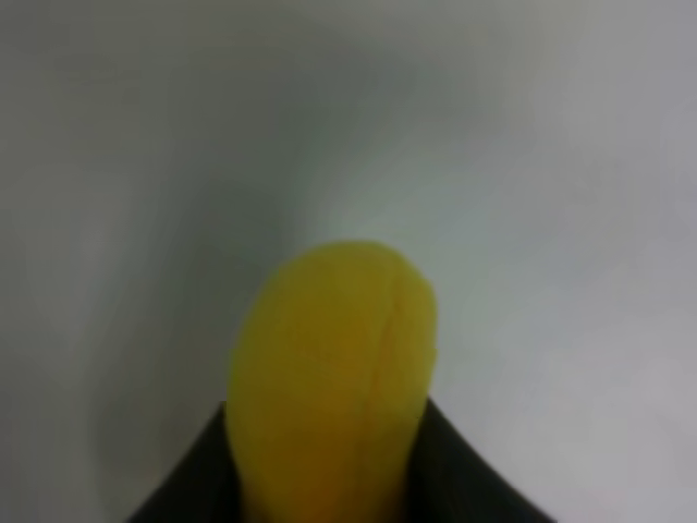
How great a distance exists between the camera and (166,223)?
132 millimetres

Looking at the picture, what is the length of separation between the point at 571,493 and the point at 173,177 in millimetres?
104

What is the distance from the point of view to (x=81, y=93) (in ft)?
0.422

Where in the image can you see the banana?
(331, 360)

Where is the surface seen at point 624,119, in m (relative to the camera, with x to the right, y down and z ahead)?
(0.049, -0.029, 0.124)

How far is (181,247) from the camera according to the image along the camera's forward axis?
0.134 m

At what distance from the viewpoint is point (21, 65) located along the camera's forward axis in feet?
0.410

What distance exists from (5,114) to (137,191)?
27 millimetres

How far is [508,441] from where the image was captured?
13.9 cm

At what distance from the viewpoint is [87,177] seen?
12.9 centimetres

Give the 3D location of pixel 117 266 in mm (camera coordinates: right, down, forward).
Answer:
(-48, -2, 136)

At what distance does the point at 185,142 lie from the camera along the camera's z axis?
128 millimetres

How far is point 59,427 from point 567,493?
0.109 meters

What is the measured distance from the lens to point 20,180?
0.426 feet
